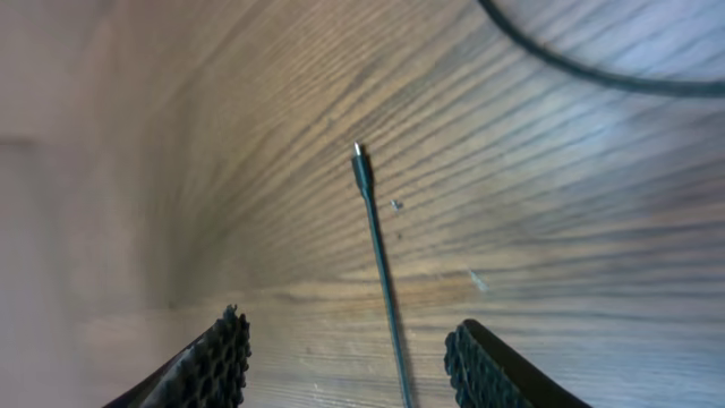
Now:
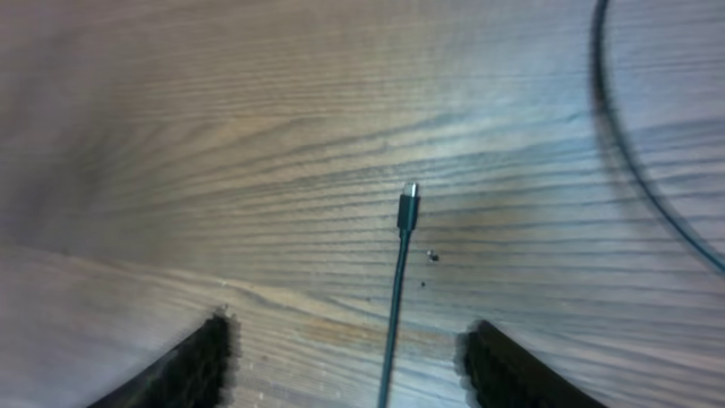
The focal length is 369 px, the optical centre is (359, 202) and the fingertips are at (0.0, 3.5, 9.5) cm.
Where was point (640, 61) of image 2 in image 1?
out of view
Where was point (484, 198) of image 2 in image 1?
[418, 130]
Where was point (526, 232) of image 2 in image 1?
[464, 146]
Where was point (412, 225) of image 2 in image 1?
[369, 183]
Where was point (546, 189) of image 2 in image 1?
[466, 95]
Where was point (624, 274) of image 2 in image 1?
[575, 147]
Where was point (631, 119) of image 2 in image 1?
out of view
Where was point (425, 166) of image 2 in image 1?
[363, 124]
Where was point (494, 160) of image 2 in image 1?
[413, 90]
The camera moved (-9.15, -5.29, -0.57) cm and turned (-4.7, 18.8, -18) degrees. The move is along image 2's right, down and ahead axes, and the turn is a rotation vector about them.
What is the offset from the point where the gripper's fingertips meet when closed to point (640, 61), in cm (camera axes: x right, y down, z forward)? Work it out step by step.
In image 1: out of view, so can't triangulate
Depth by eye ≈ 18.0 cm
Right of the camera ≈ 13.9 cm
Down from the camera ≈ -7.0 cm
Offset = (right, down, depth) − fingertips = (13.9, -7.0, 18.0) − (0.0, 3.5, 9.5) = (13.9, -10.5, 8.5) cm
Between the fingers? no
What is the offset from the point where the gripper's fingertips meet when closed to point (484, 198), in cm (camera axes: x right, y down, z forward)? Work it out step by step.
In image 1: (418, 130)
Lens distortion: small
Corrected for the turn = (418, 130) rotated by (4.7, -18.8, 18) degrees = (322, 102)
Shift in x = 322 − 484 = -162 px
Pixels from centre = 322 − 359 = -37 px
Depth = (focal length × move right − pixels from centre × move ahead) ÷ shift = (369 × (-9.15) − (-37) × (-0.57)) ÷ (-162) = (-3376.35 − 21.09) ÷ (-162) = -3397.44 ÷ (-162) = 21.0 cm
Right of the camera = (x − centre x) × depth ÷ focal length = (484 − 359) × 21.0 ÷ 369 = 7.1 cm
Down from the camera = (y − centre y) × depth ÷ focal length = (198 − 202) × 21.0 ÷ 369 = -0.2 cm
Offset = (right, down, depth) − fingertips = (7.1, -0.2, 21.0) − (0.0, 3.5, 9.5) = (7.1, -3.7, 11.5) cm
Between the fingers? no
